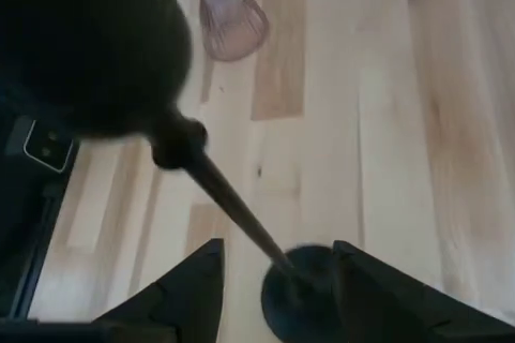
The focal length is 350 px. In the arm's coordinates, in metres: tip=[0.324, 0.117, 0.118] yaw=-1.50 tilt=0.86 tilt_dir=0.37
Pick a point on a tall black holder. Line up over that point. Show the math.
Tall black holder: at (299, 301)
Where the gripper would land: (279, 254)
Error right in the picture ~ -0.017 m (as if seen from straight overhead; perspective puts the point's pixel right of the landing spot)
Error up in the picture ~ 0.005 m (as if seen from straight overhead; perspective puts the point's pixel below the landing spot)
Picture right, in the arm's axes = (cos(yaw), sin(yaw)) = (cos(-1.50), sin(-1.50)) = (0.071, -0.997)
Picture up, in the arm's axes = (-sin(yaw), cos(yaw)) = (0.997, 0.071)
Move = error right * picture right + error up * picture up = -0.017 * (0.071, -0.997) + 0.005 * (0.997, 0.071) = (0.004, 0.017) m
New position = tip + move = (0.324, 0.117) + (0.004, 0.017) = (0.328, 0.134) m
Length of the move = sqrt(0.004**2 + 0.017**2) = 0.017 m
Already lined up (within 0.02 m)? 0.017 < 0.02, so yes
